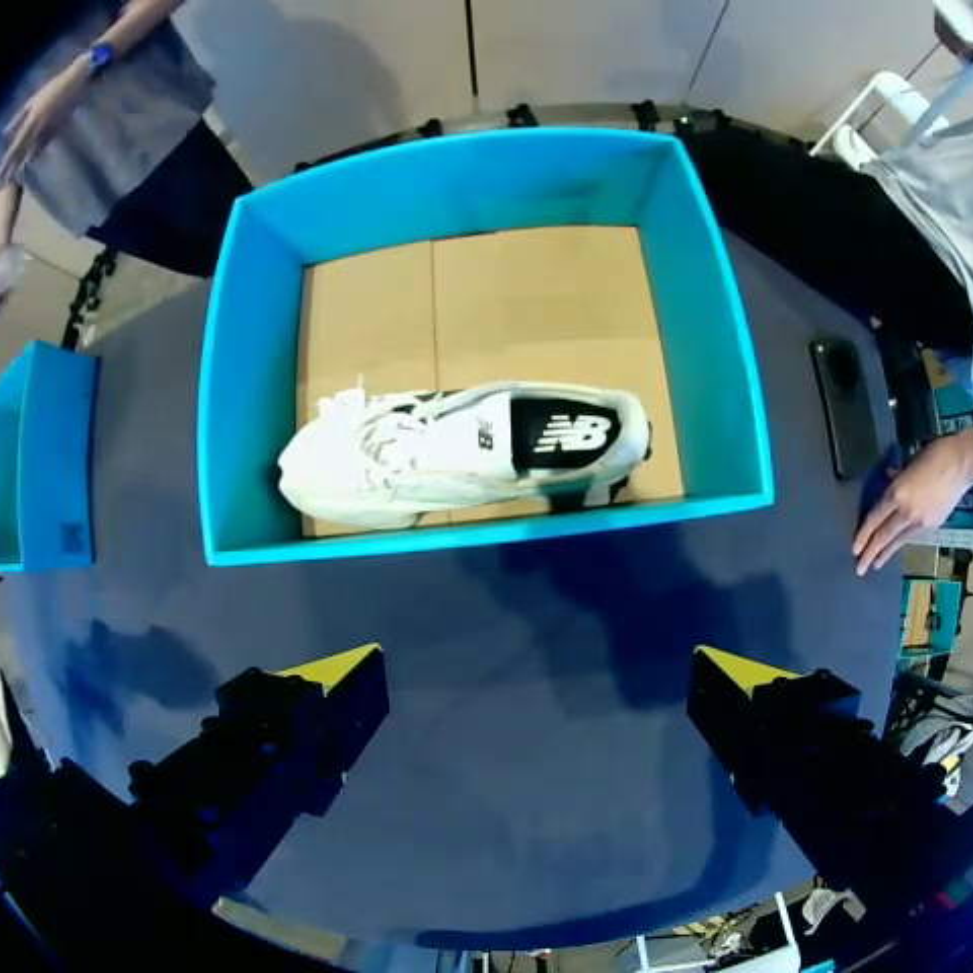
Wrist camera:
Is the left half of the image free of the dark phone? Yes
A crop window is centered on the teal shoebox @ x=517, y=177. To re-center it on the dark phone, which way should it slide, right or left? Right
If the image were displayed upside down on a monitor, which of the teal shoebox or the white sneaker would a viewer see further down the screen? The teal shoebox
